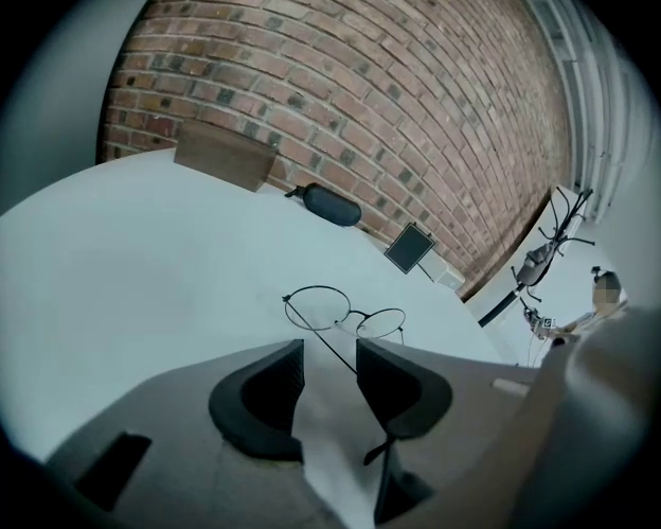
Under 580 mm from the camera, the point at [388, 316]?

Yes.

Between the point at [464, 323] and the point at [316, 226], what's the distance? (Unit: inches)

22.1 in.

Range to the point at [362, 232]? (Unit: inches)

20.3 in.

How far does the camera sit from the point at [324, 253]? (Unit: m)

0.273 m.

